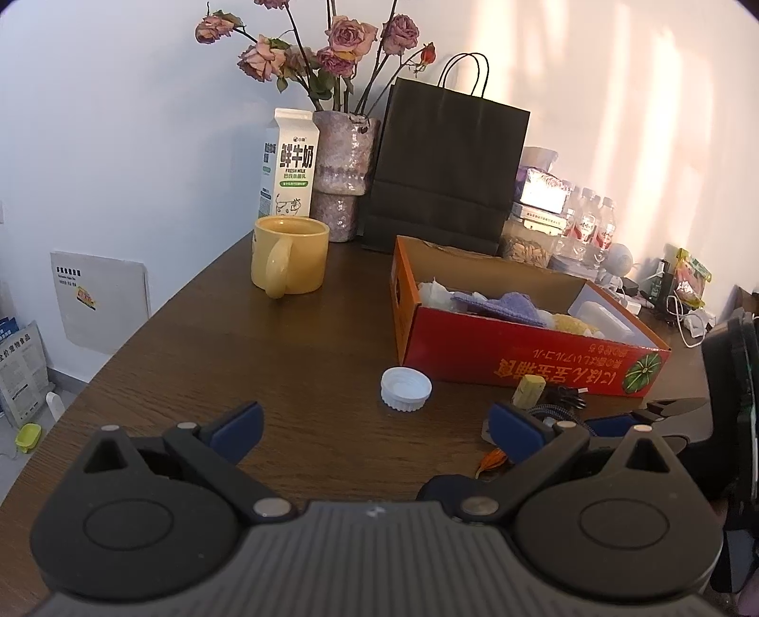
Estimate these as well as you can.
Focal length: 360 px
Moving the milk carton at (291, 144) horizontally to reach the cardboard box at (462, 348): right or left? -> Right
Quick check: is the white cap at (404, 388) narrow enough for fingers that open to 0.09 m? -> Yes
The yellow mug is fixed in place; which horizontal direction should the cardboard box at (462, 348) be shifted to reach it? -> Left
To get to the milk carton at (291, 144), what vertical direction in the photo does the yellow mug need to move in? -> Up
